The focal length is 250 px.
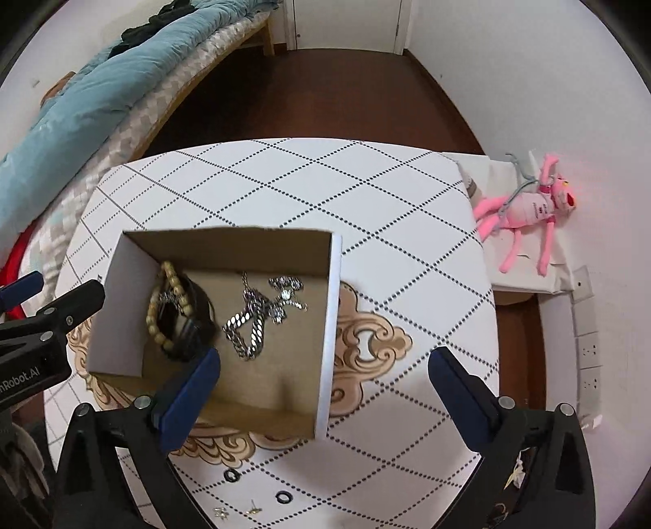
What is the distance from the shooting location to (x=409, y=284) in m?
0.21

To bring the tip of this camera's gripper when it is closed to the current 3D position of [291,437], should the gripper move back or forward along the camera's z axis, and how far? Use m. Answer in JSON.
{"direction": "back", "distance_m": 0.023}

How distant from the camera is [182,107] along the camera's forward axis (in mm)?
1068

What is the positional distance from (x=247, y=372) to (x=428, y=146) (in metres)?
1.10

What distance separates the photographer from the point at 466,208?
0.24 m

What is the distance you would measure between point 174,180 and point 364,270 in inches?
10.13

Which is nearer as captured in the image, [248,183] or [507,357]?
[248,183]

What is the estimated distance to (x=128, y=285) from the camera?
16.5 cm

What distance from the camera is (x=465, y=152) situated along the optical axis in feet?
2.98

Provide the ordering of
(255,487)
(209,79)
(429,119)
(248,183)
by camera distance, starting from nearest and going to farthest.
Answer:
1. (255,487)
2. (248,183)
3. (429,119)
4. (209,79)

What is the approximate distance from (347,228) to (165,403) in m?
0.20

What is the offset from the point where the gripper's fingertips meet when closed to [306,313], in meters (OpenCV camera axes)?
(-0.015, -0.007, 0.071)

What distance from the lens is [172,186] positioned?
25.7 centimetres

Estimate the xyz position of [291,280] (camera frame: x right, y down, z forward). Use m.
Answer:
(-0.027, 0.003, 0.208)

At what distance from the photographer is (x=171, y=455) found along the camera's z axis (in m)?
0.15

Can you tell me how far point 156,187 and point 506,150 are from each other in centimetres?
102.1

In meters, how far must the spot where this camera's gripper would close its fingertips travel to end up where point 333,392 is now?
0.07

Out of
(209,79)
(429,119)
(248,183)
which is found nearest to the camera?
(248,183)

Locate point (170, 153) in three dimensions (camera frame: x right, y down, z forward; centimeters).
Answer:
(-22.3, -17.9, 28.3)

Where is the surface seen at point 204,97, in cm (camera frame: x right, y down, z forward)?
(-71.9, -108.2, 109.7)

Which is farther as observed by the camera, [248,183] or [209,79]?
[209,79]

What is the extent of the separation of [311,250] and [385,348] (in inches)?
3.83

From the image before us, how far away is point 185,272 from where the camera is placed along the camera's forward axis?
8.31 inches

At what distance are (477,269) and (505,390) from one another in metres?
0.62

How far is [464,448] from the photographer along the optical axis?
15.5cm

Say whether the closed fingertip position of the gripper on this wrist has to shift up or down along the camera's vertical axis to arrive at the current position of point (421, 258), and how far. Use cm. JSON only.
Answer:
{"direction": "up", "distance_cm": 5.3}
